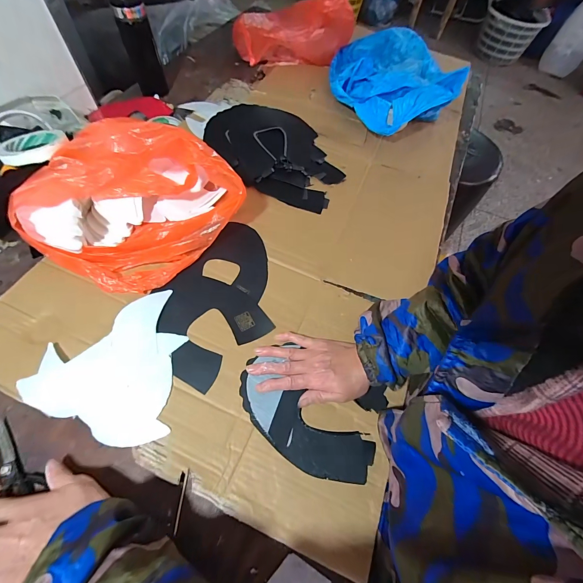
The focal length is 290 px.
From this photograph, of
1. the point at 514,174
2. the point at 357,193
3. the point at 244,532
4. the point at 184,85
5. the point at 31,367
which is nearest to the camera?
the point at 244,532

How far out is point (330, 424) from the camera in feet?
1.333

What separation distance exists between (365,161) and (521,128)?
73.10 inches

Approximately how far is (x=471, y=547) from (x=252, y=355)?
327 millimetres

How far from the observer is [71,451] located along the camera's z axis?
368 millimetres

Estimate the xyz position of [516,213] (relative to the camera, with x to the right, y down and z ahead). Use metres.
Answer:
(1.134, -0.394, 1.452)

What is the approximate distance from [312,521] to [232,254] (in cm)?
41.2

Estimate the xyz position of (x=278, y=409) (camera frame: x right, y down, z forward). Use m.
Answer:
(-0.019, 0.166, 0.405)

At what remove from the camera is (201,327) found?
45.8 cm

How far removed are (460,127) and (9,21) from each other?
1.036m

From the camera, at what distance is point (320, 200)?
62.6 centimetres

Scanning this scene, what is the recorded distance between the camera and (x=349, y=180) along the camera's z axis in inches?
26.04

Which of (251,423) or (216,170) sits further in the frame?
(216,170)

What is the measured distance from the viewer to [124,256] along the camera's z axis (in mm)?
498

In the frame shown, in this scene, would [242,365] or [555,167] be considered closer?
[242,365]

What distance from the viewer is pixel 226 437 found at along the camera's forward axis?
388 mm

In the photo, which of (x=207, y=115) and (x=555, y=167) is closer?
(x=207, y=115)

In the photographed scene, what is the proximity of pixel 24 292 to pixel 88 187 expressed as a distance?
198mm

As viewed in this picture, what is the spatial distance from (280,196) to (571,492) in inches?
22.78

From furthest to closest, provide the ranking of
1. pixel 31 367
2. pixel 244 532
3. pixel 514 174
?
1. pixel 514 174
2. pixel 31 367
3. pixel 244 532

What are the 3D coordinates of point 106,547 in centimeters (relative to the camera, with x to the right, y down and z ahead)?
(-15.8, 21.9, 24.6)

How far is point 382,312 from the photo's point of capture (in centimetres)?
46.5

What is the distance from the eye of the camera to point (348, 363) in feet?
1.366
